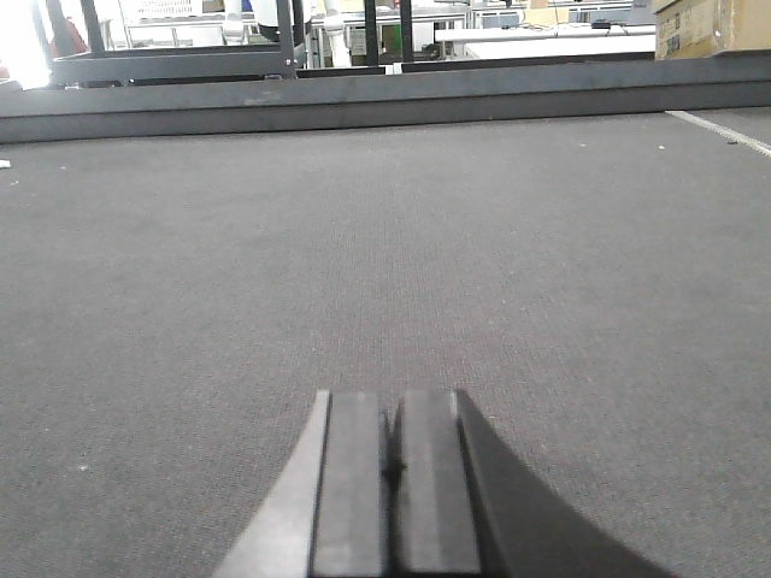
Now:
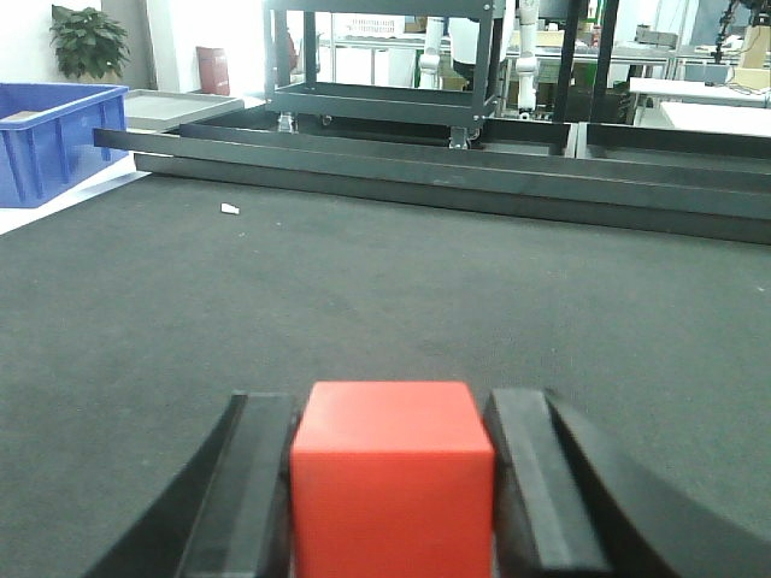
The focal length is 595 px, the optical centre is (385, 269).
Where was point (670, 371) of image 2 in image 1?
[514, 215]
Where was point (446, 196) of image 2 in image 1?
[262, 118]
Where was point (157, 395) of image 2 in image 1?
out of view
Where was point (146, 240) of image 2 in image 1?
out of view
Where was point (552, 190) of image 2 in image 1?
[372, 93]
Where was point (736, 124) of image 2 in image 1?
[534, 50]
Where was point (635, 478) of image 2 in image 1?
on the gripper
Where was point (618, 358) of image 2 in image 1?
[463, 214]
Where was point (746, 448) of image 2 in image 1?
[600, 257]
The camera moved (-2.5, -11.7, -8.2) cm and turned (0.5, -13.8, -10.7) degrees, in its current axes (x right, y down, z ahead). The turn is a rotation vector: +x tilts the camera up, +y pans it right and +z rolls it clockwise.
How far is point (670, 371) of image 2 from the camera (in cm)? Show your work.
In image 1: (514, 215)
Lens distortion: small
Without the rotation = (514, 215) rotated by (-0.5, 13.8, 10.7) degrees = (683, 257)
Disparity in y = 257 - 371 = -114 px
Pixels from centre = 257 - 269 = -12 px
Depth = (focal length * move down - pixels from centre * move ahead) / disparity = (595 * (-11.7) - (-12) * (-8.2)) / (-114) = (-6961.5 - 98.4) / (-114) = -7059.9 / (-114) = 61.9 cm
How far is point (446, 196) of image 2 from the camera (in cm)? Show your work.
In image 1: (262, 118)
Lens distortion: small
Without the rotation = (262, 118) rotated by (-0.5, 13.8, 10.7) degrees = (435, 119)
Disparity in y = 119 - 196 = -77 px
Pixels from centre = 119 - 269 = -150 px
Depth = (focal length * move down - pixels from centre * move ahead) / disparity = (595 * (-11.7) - (-150) * (-8.2)) / (-77) = (-6961.5 - 1230) / (-77) = -8191.5 / (-77) = 106.4 cm
